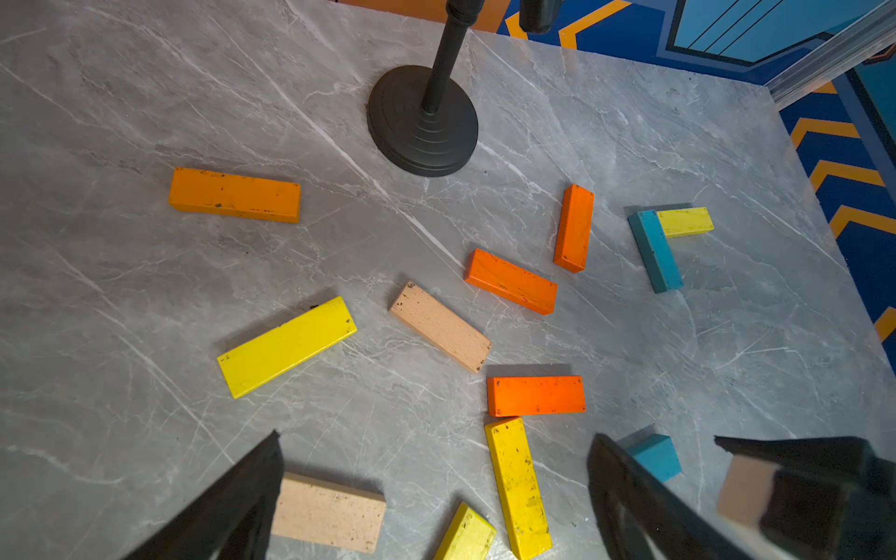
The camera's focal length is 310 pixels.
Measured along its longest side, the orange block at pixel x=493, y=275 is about 91 millimeters.
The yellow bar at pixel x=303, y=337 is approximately 29 millimeters in width.
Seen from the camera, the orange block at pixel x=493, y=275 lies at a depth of 288 millimeters.
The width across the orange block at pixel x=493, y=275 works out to 32 millimeters.
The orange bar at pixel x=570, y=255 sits 321 millimeters from the camera.
